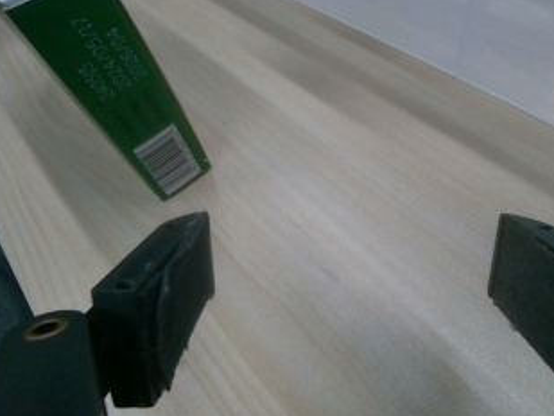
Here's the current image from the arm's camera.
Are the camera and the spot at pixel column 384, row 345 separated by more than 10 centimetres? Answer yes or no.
yes
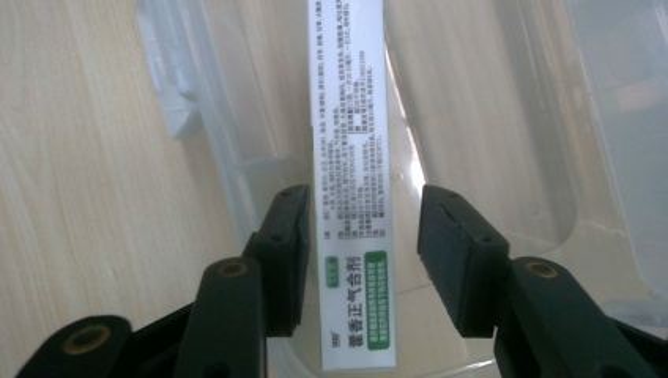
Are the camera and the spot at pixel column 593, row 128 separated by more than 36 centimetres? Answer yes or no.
no
